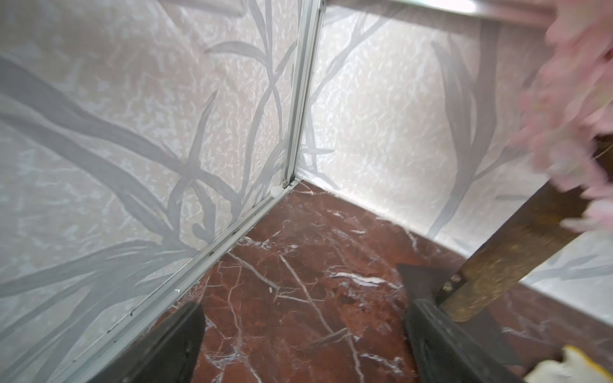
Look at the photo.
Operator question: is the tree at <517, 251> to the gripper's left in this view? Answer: no
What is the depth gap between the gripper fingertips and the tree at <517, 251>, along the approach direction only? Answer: around 5.3 in
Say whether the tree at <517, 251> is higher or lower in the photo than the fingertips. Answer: higher
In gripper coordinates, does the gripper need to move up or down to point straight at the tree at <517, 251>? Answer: down
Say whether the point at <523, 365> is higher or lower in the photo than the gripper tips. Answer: lower
